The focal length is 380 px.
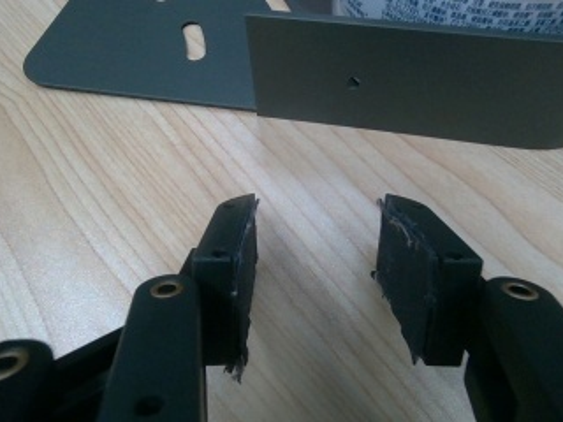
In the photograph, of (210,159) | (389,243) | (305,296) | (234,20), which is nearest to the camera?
(389,243)

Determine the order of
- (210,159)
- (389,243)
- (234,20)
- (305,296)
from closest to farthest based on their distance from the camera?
(389,243) → (305,296) → (210,159) → (234,20)

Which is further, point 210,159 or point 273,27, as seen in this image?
point 210,159

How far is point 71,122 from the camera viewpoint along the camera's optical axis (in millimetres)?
143

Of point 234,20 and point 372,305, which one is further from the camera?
point 234,20

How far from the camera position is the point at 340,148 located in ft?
0.434

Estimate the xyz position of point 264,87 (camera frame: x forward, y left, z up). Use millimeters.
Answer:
(127, 6, 41)

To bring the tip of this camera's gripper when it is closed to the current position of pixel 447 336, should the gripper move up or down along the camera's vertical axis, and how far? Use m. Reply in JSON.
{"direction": "down", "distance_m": 0.017}

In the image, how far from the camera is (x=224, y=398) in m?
0.096

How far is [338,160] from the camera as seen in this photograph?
0.130 metres

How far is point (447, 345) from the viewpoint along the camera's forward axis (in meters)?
0.072

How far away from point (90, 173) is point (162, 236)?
3.8 cm

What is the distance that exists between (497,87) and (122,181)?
0.121 meters

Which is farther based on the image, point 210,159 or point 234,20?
point 234,20

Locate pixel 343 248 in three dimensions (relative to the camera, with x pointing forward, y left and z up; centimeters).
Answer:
(11.5, -1.9, -1.1)

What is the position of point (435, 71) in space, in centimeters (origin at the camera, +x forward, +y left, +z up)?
(11.0, -4.4, 4.0)

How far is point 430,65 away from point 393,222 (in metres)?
0.053

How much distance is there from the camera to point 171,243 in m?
0.117

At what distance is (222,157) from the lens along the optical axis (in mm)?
132

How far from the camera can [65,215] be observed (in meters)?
0.124

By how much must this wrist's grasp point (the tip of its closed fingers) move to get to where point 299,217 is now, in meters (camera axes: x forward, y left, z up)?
(0.008, 0.003, 0.005)

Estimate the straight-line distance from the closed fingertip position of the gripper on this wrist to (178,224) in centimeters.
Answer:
4.2

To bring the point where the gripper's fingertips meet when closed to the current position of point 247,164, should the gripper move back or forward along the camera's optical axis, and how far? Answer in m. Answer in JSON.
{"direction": "forward", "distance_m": 0.018}

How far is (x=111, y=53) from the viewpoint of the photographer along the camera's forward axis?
6.23 inches

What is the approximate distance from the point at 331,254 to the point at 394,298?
0.102ft

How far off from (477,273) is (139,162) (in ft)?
0.360

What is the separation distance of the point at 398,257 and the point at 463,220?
47 mm
